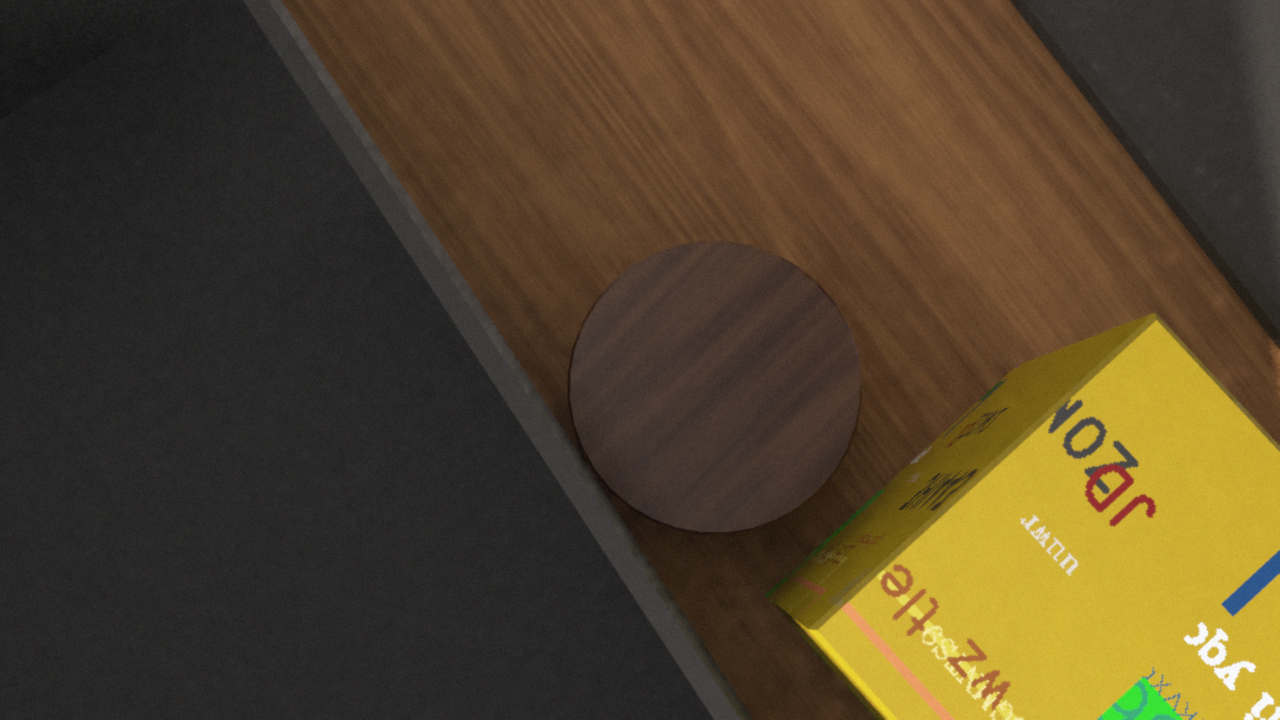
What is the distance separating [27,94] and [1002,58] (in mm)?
183

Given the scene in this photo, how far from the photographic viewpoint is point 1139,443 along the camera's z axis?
9.33 inches

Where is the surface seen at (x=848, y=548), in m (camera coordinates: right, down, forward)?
(0.034, 0.030, 0.284)

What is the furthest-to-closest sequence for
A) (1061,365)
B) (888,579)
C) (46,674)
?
(46,674) → (1061,365) → (888,579)

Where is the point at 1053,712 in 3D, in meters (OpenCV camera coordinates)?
(0.055, 0.047, 0.234)

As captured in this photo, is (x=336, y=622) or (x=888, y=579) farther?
(x=336, y=622)

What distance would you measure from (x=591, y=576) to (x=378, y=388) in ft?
0.17

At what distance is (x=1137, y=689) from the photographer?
234mm

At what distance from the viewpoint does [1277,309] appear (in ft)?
1.05

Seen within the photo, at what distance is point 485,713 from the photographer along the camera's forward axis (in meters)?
0.32

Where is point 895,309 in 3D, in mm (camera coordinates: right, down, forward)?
(48, -9, 332)

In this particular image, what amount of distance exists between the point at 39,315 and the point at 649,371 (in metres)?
0.12

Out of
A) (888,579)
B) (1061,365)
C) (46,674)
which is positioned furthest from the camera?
(46,674)

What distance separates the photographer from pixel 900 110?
1.099 feet

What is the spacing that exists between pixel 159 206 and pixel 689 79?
0.337 feet

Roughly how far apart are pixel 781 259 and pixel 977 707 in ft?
0.31

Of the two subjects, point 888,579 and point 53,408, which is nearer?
point 888,579

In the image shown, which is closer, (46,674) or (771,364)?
(771,364)

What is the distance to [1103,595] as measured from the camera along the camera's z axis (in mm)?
235

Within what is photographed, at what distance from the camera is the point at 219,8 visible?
1.097ft

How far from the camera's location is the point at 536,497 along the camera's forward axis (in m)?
0.33

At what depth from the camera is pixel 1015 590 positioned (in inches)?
9.27

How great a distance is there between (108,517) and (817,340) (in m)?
0.14
